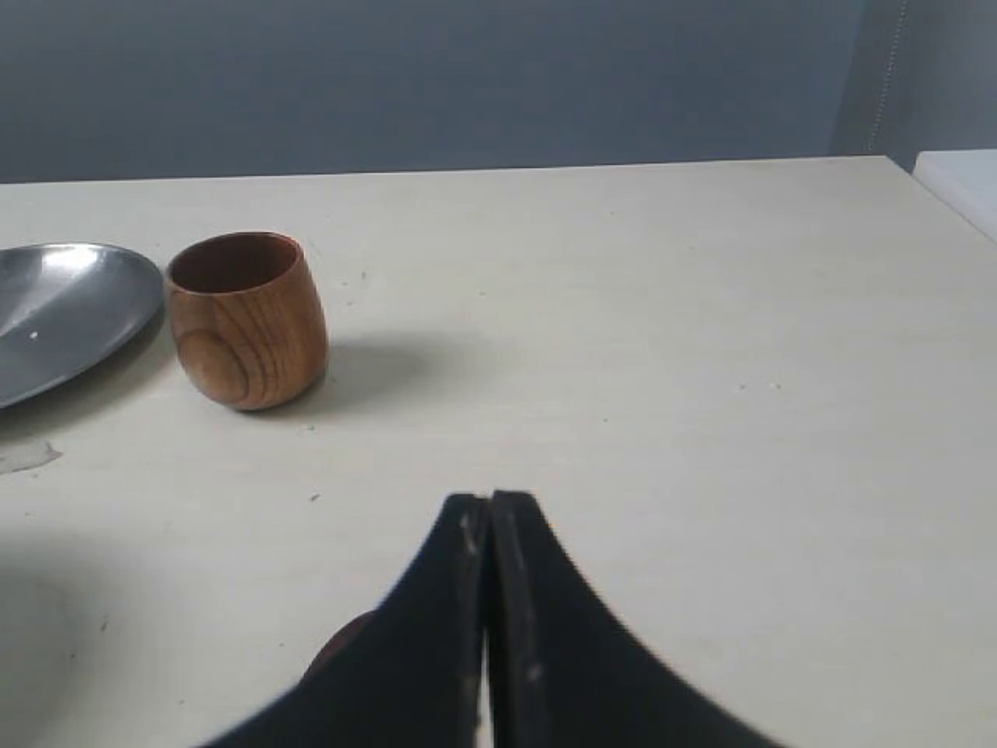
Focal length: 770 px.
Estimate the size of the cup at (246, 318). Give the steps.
True size ≈ 9.3 cm
Opposite edges: (226, 236), (268, 407)
Size in pixels = √((268 - 226)² + (407 - 236)²) = 176 px
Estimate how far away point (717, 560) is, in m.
0.321
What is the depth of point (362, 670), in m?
0.070
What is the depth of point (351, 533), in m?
0.336
